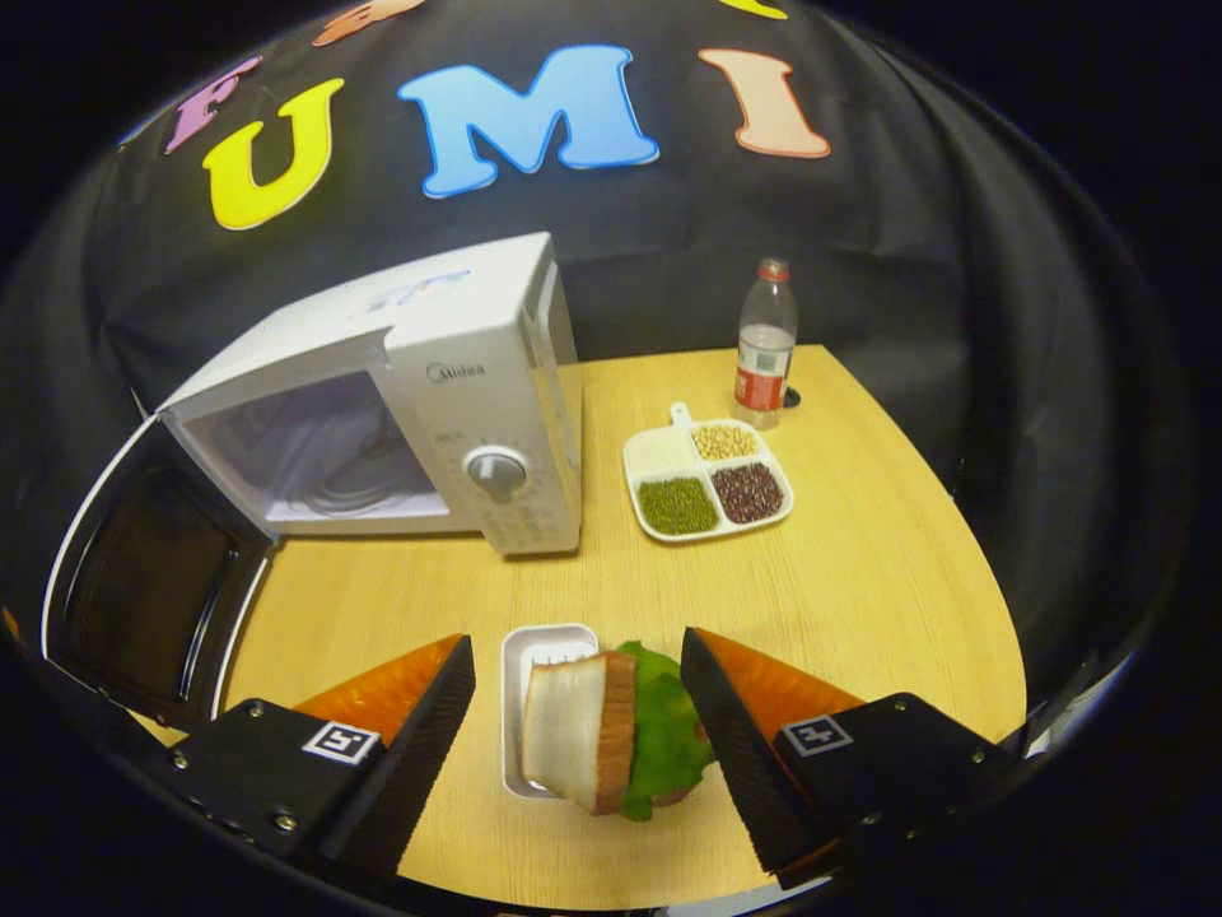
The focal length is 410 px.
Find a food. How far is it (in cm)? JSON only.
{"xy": [674, 501], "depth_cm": 37.3}
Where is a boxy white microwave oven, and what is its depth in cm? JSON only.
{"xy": [391, 447], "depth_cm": 45.1}
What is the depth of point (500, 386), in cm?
22.6
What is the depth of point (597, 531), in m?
0.375
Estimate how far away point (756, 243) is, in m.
0.480
